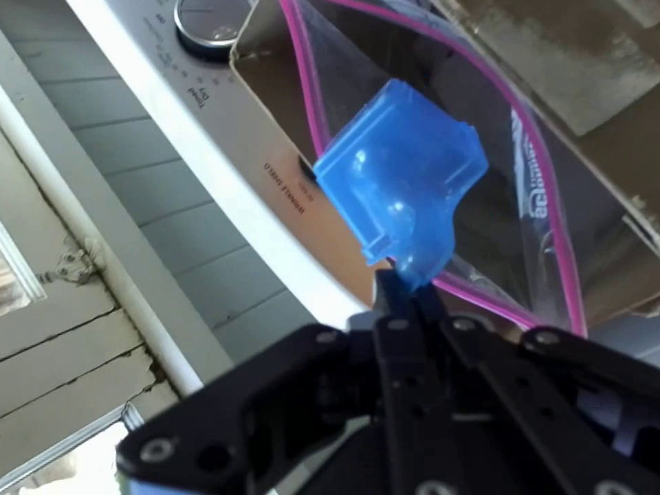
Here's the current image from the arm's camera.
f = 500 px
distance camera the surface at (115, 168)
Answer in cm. 67.3 cm or so.
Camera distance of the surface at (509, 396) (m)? I'd estimate 0.095 m.
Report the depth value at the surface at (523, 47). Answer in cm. That's 20.8 cm.
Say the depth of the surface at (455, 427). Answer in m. About 0.089 m.
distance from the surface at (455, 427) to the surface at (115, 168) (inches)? They're about 26.7 in apart.
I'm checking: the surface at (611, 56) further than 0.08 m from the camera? Yes.
